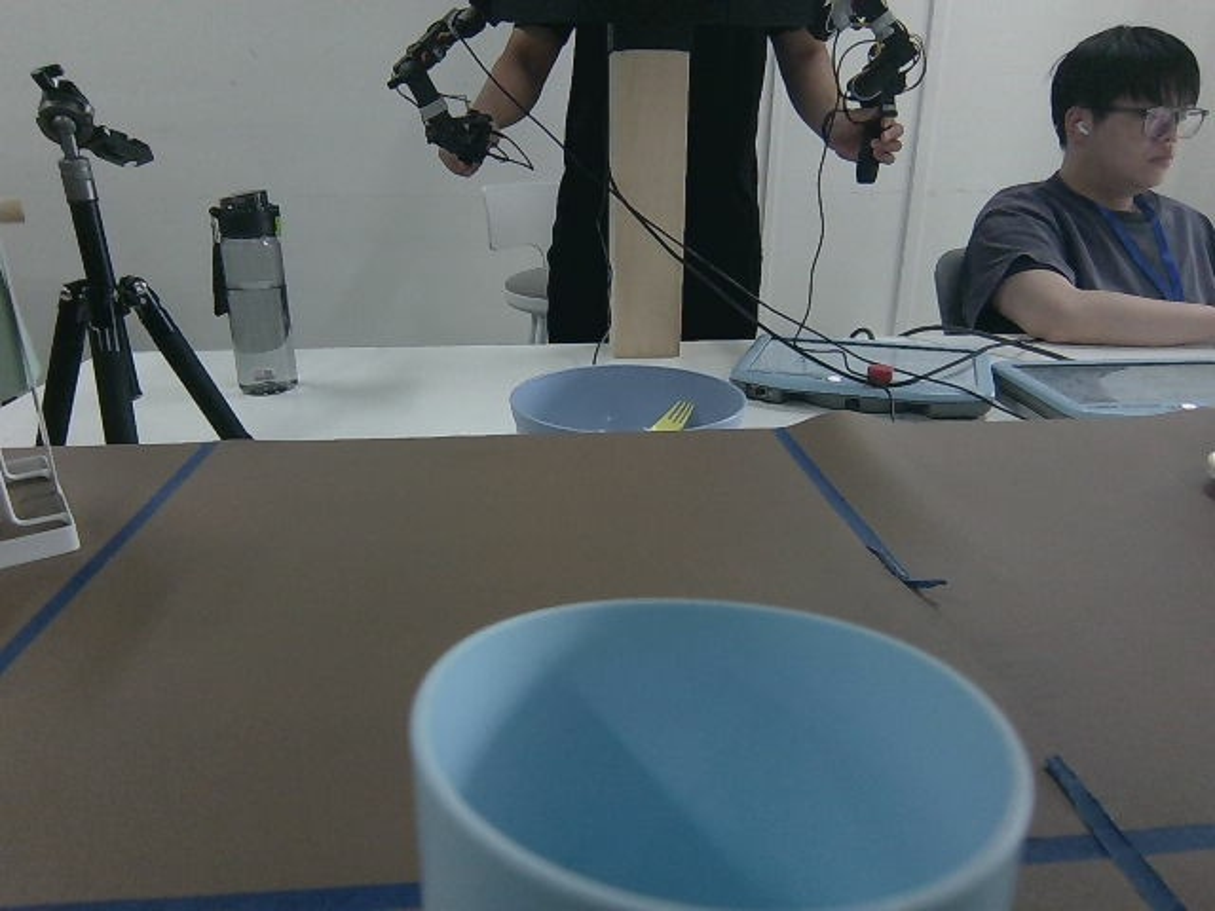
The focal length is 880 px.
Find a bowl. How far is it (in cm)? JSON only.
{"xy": [610, 397], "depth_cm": 80.8}
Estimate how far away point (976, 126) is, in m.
2.398
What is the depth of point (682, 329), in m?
1.329
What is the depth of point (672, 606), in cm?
16.9
